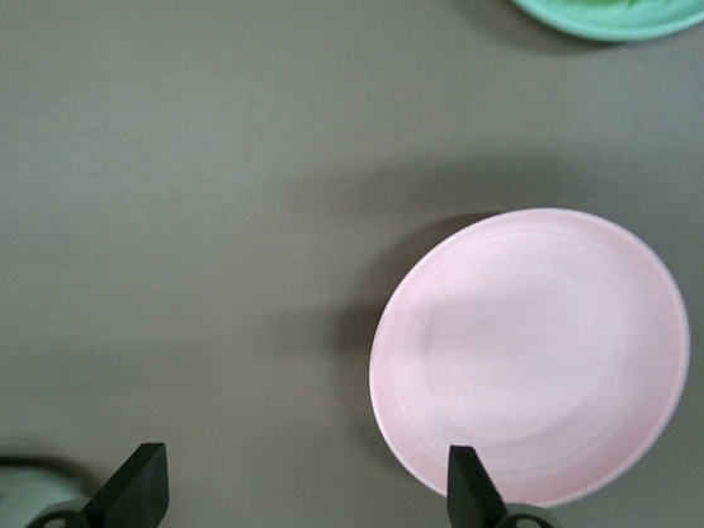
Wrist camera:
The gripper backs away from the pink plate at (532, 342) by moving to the left.
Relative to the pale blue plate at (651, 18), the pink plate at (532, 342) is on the left in the image.
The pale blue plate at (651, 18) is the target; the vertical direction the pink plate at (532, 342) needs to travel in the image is up.
